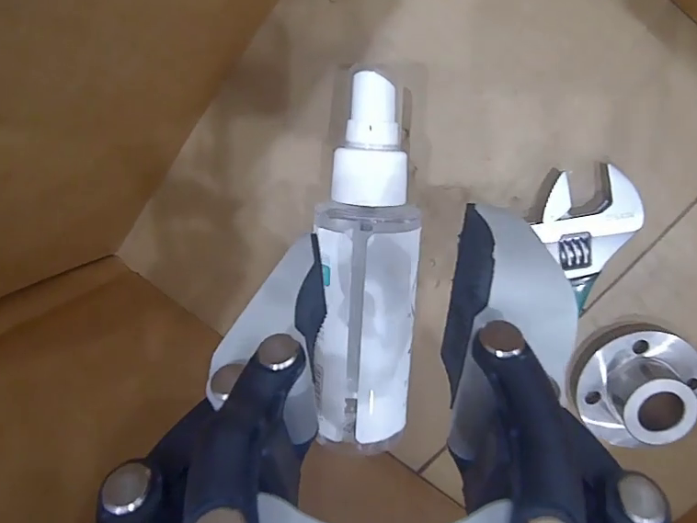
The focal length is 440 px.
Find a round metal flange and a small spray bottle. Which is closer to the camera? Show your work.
Round metal flange: pixel (637, 380), depth ≈ 17.1 cm
Small spray bottle: pixel (368, 232), depth ≈ 14.2 cm
Depths: 14.2 < 17.1
Closer to the camera: small spray bottle
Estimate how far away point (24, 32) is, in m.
0.083
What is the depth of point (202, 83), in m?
0.160
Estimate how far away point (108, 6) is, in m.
0.098
